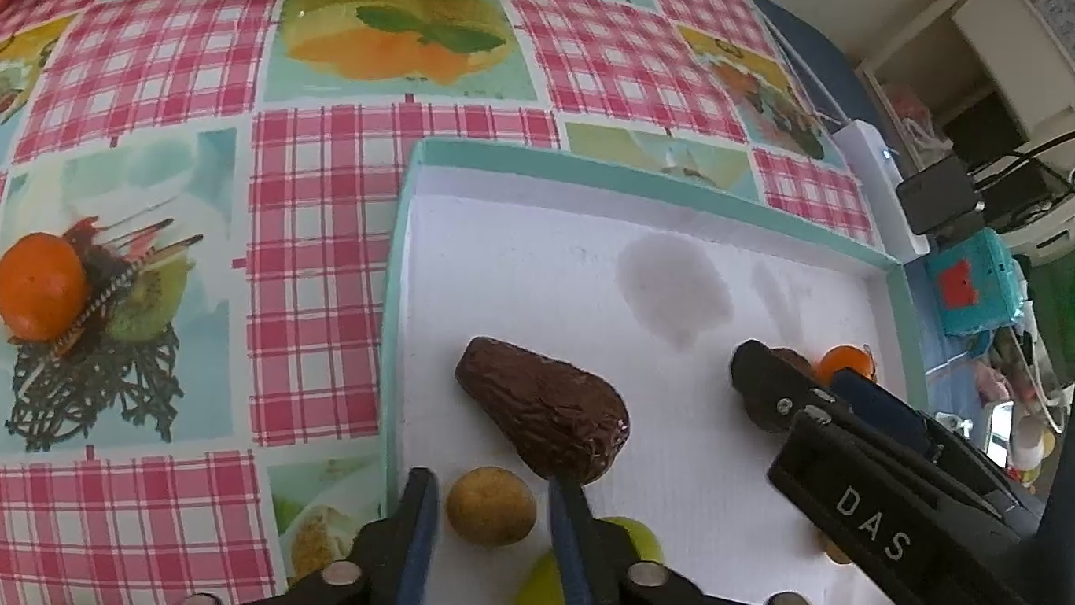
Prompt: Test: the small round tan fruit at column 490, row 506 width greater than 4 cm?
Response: No

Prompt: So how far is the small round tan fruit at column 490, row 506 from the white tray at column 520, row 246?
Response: 9.1 cm

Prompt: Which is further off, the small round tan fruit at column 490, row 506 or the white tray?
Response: The white tray

